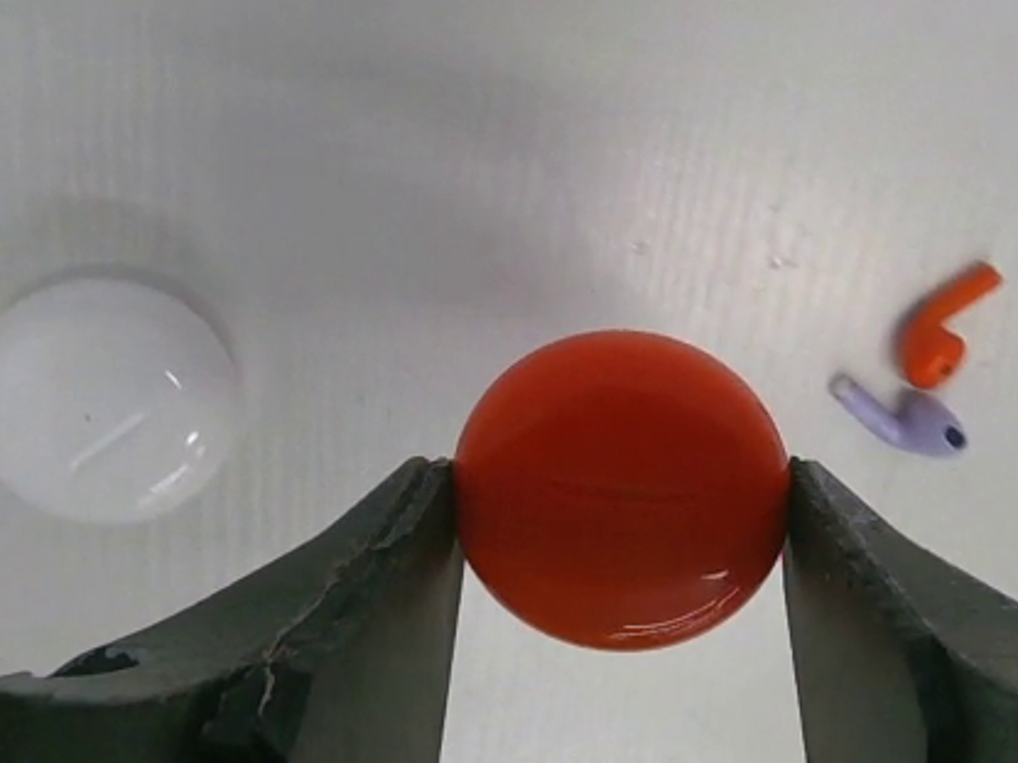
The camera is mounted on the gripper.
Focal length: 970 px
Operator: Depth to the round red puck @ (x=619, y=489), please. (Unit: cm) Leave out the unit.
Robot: 13
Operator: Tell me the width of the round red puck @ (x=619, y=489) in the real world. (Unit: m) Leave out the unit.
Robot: 0.05
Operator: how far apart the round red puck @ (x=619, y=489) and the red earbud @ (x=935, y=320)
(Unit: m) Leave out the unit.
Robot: 0.12
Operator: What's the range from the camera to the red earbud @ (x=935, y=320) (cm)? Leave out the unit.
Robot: 22
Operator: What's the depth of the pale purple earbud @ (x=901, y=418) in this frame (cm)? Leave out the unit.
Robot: 23
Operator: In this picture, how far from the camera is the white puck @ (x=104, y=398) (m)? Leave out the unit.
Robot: 0.18
